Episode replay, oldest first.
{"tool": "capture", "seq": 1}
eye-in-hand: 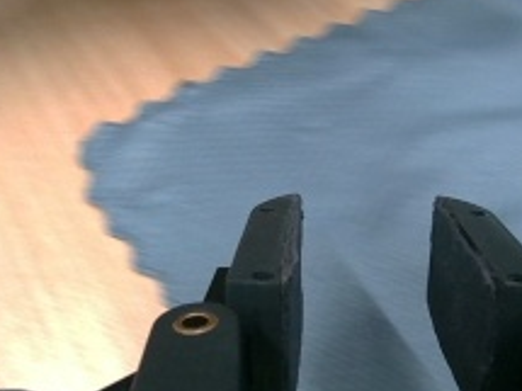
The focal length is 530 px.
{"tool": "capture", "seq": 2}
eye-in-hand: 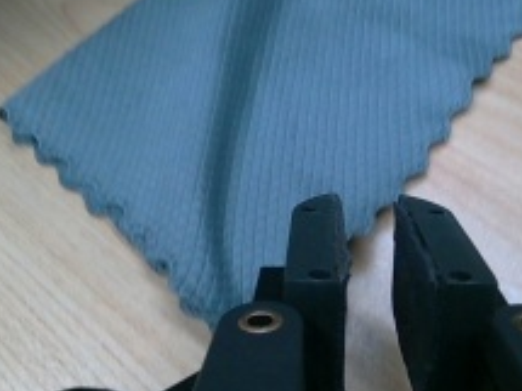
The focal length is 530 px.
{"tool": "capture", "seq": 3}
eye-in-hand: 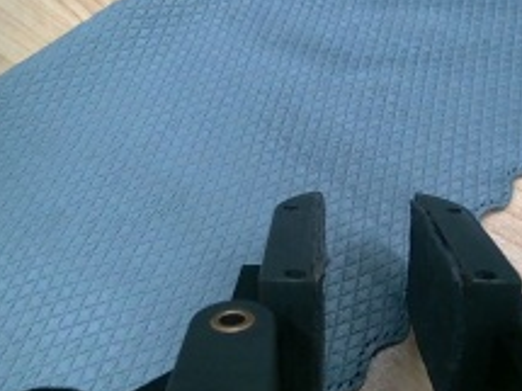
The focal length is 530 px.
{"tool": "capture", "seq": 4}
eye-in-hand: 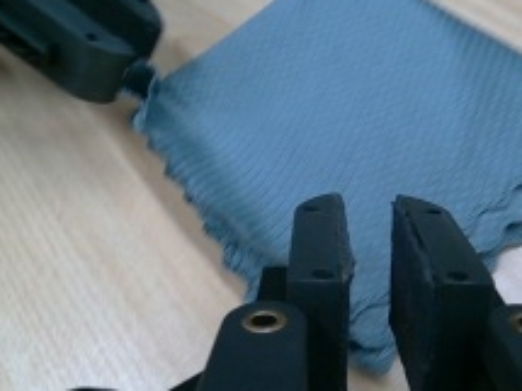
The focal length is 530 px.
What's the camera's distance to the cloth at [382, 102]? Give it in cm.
17.5
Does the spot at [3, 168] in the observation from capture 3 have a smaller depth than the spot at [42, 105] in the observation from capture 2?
Yes.
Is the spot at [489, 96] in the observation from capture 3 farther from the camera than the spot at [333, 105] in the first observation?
No.
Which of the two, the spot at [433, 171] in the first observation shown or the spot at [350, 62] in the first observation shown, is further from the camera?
spot at [350, 62] in the first observation shown
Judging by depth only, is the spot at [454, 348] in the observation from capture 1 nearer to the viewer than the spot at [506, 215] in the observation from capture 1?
Yes.
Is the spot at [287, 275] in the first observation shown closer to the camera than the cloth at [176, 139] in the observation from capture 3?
Yes.
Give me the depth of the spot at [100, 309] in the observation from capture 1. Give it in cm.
13.3
